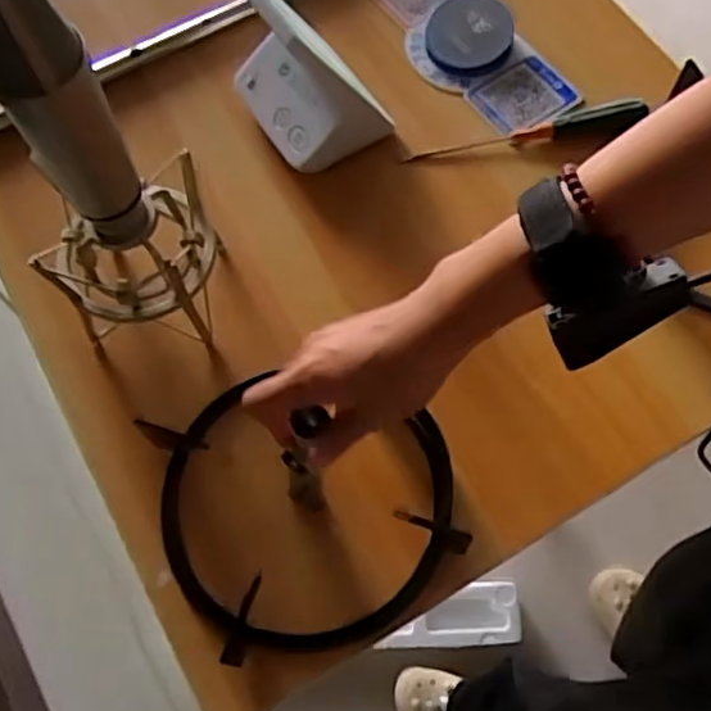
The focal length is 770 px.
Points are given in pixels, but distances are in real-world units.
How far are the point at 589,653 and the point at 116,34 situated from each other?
1117 mm

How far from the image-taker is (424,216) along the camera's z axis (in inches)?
25.60

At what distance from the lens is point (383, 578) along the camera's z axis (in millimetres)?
513

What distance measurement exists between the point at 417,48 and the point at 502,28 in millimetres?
77

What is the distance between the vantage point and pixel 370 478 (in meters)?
0.527

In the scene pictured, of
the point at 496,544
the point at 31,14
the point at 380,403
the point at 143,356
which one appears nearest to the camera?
the point at 31,14

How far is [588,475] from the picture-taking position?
533mm

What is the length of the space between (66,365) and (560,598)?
973mm

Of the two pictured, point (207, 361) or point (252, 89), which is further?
point (252, 89)

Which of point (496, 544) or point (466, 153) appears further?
point (466, 153)

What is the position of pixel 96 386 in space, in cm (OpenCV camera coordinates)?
(-19.1, 2.3, 58.0)

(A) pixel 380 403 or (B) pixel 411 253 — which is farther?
(B) pixel 411 253

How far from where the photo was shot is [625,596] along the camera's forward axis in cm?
111.8

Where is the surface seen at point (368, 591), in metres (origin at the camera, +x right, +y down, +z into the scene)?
(0.009, 0.157, 0.511)

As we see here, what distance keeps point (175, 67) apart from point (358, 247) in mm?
242

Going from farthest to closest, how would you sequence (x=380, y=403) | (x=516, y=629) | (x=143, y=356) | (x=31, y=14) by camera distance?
(x=516, y=629)
(x=143, y=356)
(x=380, y=403)
(x=31, y=14)

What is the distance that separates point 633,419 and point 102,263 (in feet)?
1.302

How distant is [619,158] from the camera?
0.321 meters

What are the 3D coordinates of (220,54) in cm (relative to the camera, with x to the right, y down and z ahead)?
(-11.9, -26.5, 68.8)

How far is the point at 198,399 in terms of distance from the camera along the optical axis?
573 millimetres

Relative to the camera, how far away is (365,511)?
525 millimetres

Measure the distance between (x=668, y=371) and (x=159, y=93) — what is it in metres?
0.489

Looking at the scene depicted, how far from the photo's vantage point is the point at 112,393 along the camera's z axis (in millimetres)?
577
